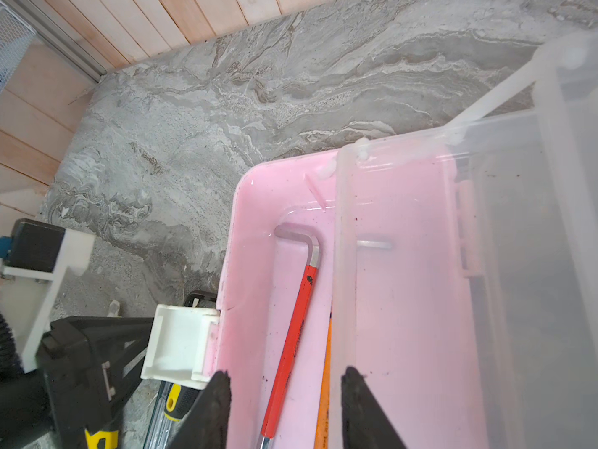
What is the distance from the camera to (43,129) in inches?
22.24

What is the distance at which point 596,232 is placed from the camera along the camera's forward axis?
0.088 metres

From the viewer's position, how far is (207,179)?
13.85 inches

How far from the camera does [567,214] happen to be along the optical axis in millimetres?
93

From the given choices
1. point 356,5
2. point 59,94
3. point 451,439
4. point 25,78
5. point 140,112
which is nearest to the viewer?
point 451,439

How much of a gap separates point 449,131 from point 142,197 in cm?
38.8

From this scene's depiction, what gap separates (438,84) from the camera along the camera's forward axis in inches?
10.79

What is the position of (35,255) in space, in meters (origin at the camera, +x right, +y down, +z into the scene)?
(-0.176, 0.019, 0.176)

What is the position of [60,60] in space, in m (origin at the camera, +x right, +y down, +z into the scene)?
(-0.524, -0.337, 0.581)

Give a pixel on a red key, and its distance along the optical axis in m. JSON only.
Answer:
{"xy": [288, 344], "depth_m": 0.231}

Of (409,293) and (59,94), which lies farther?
(59,94)

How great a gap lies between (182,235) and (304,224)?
0.528 ft

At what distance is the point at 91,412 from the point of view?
0.598 feet

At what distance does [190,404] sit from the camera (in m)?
0.242

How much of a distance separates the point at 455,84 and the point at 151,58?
560 mm

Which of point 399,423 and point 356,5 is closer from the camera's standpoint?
point 399,423

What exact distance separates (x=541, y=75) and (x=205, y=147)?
344 mm

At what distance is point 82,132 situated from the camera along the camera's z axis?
0.542 m
